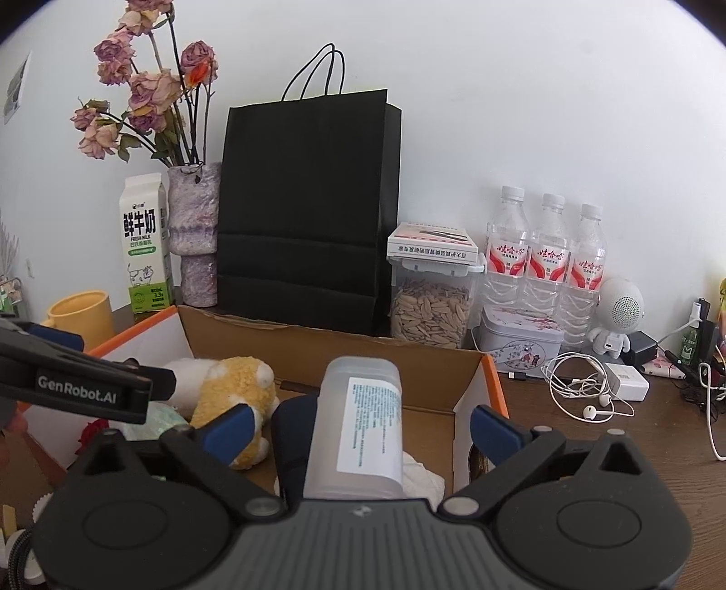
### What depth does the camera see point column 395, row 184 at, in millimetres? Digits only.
442

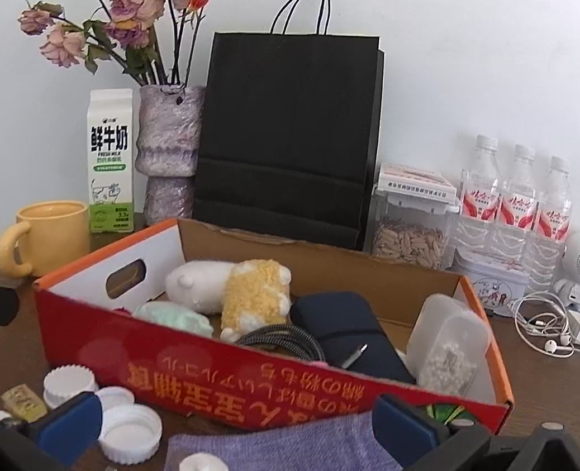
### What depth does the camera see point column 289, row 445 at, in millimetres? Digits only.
219

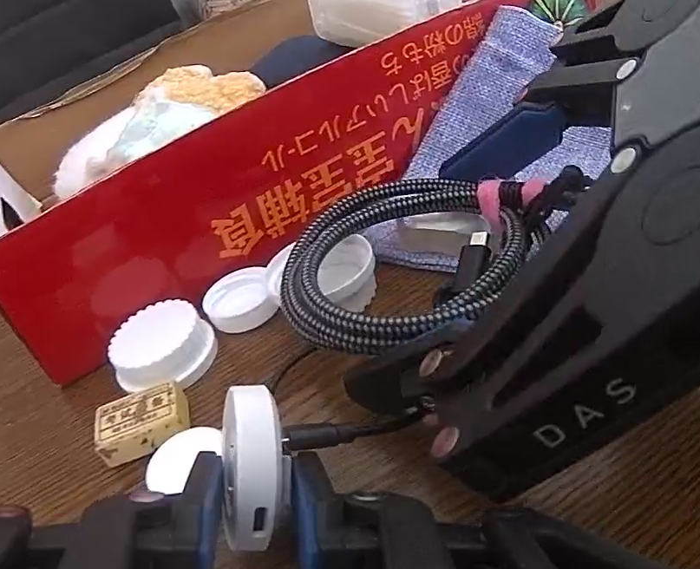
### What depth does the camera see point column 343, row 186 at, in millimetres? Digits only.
273

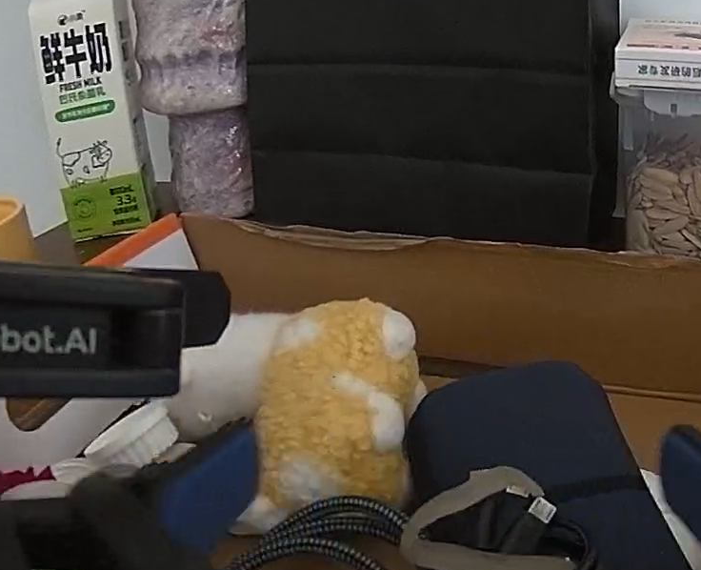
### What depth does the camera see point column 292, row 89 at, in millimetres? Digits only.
494

